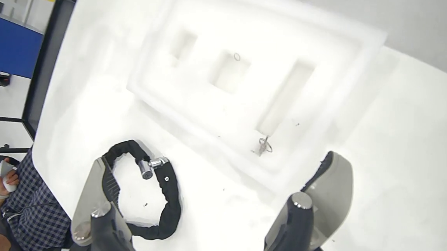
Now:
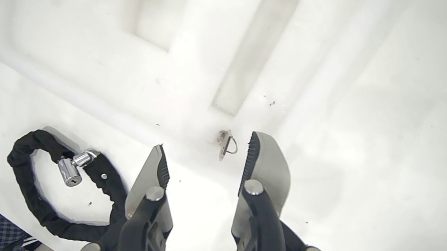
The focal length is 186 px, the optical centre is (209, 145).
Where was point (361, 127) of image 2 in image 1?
[368, 153]
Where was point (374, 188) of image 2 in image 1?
[390, 209]
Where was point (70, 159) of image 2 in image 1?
[147, 161]
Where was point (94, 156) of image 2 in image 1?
[164, 162]
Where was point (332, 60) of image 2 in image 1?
[334, 100]
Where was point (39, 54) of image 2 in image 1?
[156, 90]
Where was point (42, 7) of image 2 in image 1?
[164, 67]
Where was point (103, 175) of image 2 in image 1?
[166, 178]
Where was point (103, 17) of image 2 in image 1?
[199, 75]
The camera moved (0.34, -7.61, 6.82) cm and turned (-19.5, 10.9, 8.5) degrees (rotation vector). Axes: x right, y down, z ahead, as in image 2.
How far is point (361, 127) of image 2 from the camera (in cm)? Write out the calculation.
Match in image 1: (368, 153)
Lens distortion: too large to triangulate
Depth by eye ≈ 16.3 cm
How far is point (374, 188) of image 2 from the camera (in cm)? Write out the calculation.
Match in image 1: (390, 209)
Lens distortion: too large to triangulate
Depth by eye ≈ 18.1 cm
